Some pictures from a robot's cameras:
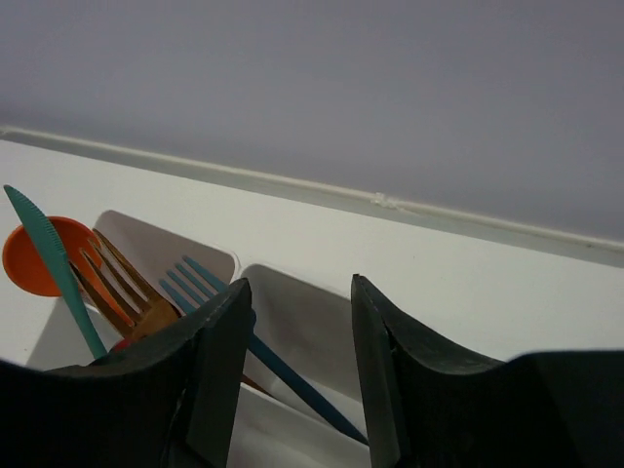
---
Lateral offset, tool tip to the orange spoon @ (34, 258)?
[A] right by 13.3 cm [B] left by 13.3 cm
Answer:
B
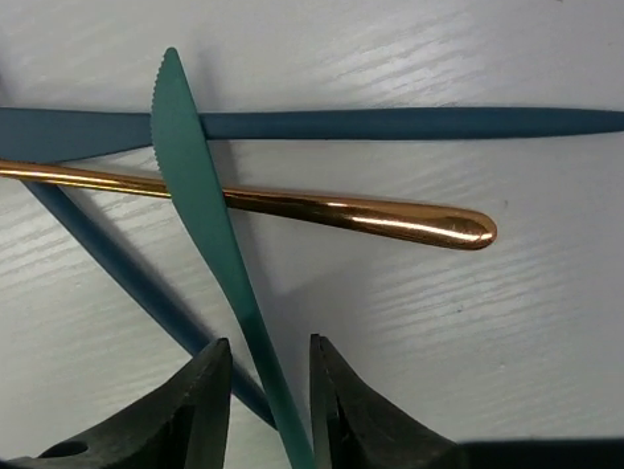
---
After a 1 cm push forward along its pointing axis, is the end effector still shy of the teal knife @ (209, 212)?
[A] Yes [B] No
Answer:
A
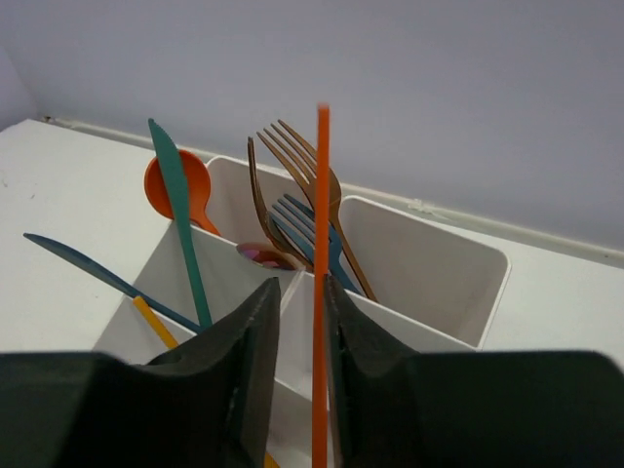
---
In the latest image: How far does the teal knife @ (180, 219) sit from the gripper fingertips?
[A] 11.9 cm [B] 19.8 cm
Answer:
A
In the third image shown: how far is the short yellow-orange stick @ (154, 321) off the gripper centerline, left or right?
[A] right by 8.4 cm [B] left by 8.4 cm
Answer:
B
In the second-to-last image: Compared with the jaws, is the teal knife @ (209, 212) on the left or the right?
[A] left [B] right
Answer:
A
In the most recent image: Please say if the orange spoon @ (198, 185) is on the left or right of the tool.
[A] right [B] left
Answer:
B
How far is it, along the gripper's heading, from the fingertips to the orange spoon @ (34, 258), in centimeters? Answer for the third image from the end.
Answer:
3.3 cm.
